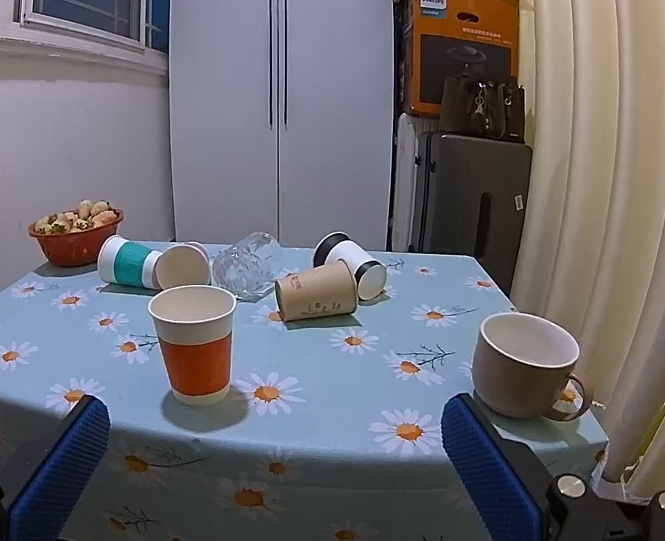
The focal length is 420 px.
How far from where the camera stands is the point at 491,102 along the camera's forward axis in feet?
4.140

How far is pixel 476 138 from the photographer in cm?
128.0

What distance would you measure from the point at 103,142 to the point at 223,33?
770 millimetres

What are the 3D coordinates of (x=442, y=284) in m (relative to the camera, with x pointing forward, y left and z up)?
(0.641, -0.175, -0.021)

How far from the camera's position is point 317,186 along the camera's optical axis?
1.836 meters

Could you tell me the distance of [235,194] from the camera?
72.86 inches

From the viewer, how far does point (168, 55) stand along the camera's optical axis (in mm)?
1641

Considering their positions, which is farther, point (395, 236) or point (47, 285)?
point (395, 236)

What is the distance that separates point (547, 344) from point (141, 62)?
169.9 cm

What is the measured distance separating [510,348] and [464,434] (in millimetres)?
322

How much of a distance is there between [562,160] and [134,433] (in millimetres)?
1330

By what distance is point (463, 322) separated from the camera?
1.705ft

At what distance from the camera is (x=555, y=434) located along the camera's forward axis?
0.317 metres

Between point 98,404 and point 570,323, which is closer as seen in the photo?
point 98,404

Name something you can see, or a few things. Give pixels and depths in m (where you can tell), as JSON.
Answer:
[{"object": "beige mug", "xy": [524, 366], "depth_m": 0.309}, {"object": "brown cup", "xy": [316, 298], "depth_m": 0.485}, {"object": "black-rimmed cup", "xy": [349, 261]}]

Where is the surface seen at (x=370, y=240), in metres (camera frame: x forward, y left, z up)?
(1.926, -0.177, 0.141)

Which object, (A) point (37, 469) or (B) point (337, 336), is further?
(B) point (337, 336)

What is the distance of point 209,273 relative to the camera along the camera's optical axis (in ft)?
1.774
